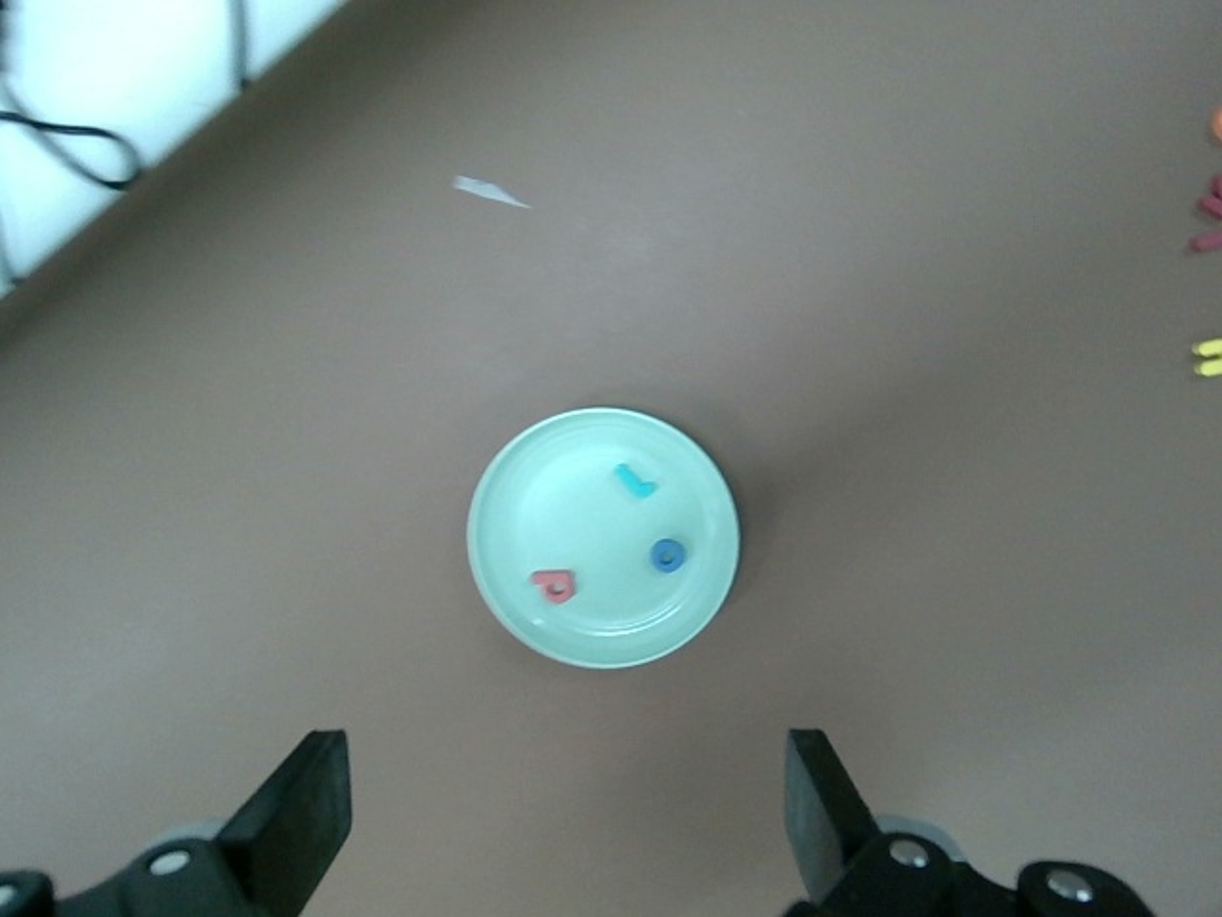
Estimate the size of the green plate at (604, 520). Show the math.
Actual size ≈ 19.8 cm
Edge pixels: (468, 538), (737, 538)
Size in pixels = 737 − 468 = 269 px
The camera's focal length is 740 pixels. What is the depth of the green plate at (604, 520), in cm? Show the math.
Depth = focal length × actual size / size in pixels = 740 × 19.8 / 269 = 54.5 cm
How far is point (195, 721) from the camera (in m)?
0.612
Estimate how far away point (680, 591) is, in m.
0.561
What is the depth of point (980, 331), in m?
0.524
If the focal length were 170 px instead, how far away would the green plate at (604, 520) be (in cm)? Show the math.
Depth = focal length × actual size / size in pixels = 170 × 19.8 / 269 = 12.5 cm
